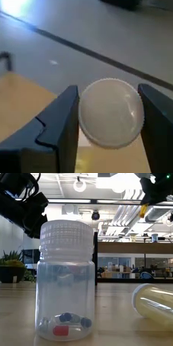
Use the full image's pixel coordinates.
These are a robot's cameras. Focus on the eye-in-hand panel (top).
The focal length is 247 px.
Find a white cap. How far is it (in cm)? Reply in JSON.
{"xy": [89, 115], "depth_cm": 9.3}
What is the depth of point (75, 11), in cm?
272.8
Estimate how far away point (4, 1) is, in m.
2.749
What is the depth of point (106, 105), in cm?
9.4
